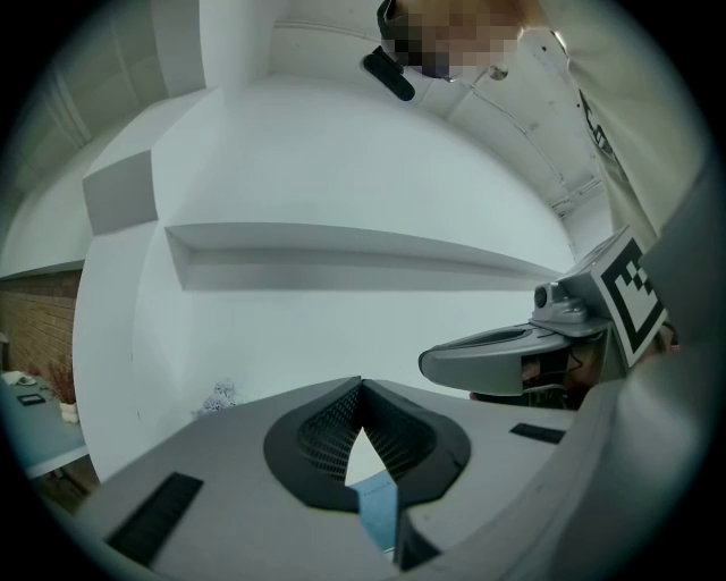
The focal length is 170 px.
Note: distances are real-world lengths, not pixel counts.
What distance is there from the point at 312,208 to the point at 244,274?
12.02 inches

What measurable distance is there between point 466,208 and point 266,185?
80.4 centimetres

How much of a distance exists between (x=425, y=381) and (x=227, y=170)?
1012 mm

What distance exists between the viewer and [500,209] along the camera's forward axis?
80.7cm

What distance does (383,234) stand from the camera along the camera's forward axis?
515 millimetres

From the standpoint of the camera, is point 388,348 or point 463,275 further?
point 463,275

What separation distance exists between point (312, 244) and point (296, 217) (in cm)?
12.8

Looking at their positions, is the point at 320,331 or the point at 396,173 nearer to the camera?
the point at 320,331

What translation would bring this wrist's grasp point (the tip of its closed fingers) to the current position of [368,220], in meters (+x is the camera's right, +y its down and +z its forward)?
(0.006, -0.261, 0.377)

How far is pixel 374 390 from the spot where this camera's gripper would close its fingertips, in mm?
19

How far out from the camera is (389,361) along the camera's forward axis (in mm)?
569

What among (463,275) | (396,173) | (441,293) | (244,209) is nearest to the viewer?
(244,209)

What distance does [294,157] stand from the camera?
0.471 meters

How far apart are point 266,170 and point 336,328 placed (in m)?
0.556

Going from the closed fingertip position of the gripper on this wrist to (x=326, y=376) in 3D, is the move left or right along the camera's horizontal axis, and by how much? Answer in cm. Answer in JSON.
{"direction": "left", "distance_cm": 12.4}

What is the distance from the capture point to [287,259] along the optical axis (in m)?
0.547

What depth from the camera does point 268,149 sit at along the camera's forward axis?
1.482ft

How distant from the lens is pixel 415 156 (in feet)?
2.151

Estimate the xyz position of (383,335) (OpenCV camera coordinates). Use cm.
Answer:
(7.2, 15.9, 58.7)

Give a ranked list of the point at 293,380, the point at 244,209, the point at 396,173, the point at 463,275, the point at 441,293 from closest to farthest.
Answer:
the point at 244,209
the point at 293,380
the point at 396,173
the point at 441,293
the point at 463,275

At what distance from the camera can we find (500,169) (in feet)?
3.448

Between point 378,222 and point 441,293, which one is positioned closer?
point 378,222

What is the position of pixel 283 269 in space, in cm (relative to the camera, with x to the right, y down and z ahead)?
(-26.6, -6.9, 53.4)

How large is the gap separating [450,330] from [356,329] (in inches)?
16.65

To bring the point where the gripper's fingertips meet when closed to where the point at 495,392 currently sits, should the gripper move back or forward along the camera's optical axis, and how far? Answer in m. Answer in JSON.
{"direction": "back", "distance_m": 0.033}

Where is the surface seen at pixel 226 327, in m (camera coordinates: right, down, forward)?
(-0.418, 0.113, 0.434)

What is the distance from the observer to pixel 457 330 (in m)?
0.699
